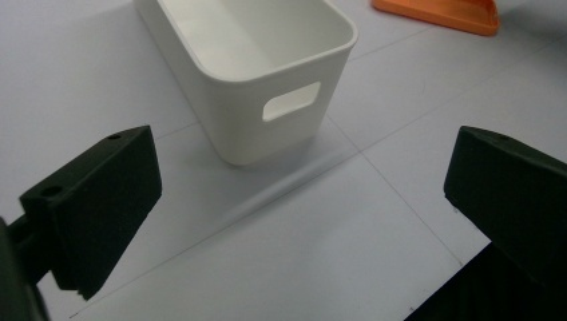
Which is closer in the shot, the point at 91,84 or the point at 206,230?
the point at 206,230

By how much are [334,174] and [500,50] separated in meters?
0.274

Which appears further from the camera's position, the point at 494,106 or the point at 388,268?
the point at 494,106

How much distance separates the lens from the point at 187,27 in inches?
11.97

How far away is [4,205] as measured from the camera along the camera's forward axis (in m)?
0.191

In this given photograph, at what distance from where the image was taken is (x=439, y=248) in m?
0.201

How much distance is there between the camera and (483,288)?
189 millimetres

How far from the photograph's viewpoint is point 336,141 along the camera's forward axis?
0.244m

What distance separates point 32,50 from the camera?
270 millimetres

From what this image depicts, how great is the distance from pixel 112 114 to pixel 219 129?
118mm

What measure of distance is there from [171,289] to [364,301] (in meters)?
0.117

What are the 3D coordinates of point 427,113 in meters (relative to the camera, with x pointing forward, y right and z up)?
(0.270, 0.134, 0.045)

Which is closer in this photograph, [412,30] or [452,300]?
[452,300]

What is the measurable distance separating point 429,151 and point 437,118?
0.042 meters

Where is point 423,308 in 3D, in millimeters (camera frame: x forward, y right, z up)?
(181, 88, -93)

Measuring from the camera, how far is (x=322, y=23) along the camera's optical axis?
19.3 cm

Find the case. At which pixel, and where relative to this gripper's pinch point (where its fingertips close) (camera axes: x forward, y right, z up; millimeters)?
(441, 14), offset (235, 184, 170)

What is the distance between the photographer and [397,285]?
0.609 feet
